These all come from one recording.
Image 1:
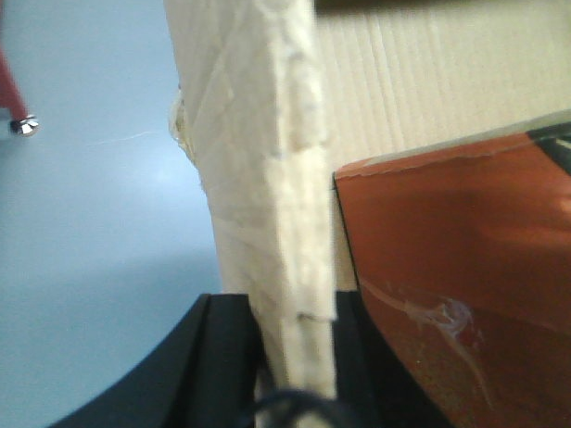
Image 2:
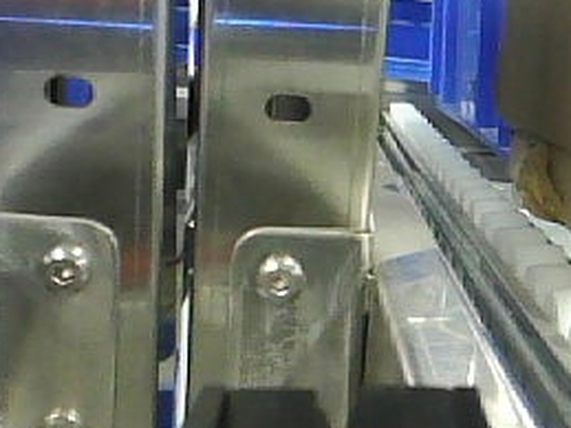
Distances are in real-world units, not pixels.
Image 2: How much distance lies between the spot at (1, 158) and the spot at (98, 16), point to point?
4.5 centimeters or so.
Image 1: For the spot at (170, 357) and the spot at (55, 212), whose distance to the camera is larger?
My answer is the spot at (55, 212).
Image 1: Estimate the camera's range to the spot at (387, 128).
About 26.6 centimeters.
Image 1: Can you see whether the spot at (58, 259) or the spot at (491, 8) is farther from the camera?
The spot at (58, 259), I'd say.
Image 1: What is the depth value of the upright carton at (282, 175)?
Close to 8.3 centimeters.
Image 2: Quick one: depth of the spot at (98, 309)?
It's roughly 28.9 centimeters from the lens.
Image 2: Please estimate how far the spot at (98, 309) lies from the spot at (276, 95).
approx 7.3 centimeters
